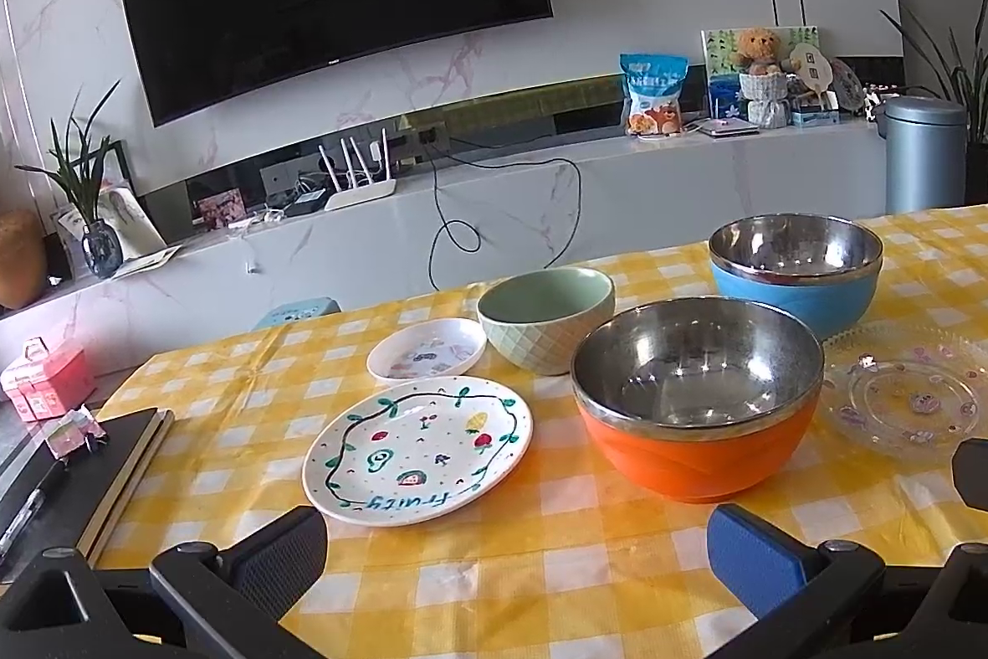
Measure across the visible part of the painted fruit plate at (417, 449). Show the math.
Actual size ≈ 14.6 cm
Edge pixels: (309, 501), (524, 401)
Size in pixels = √((524 - 309)² + (501 - 401)²) = 237 px
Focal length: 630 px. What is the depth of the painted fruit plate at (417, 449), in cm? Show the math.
Depth = focal length × actual size / size in pixels = 630 × 14.6 / 237 = 38.8 cm
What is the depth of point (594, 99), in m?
1.70
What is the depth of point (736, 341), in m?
0.33
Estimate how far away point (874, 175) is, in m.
1.54
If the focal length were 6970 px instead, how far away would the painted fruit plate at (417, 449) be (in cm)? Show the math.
Depth = focal length × actual size / size in pixels = 6970 × 14.6 / 237 = 429.4 cm
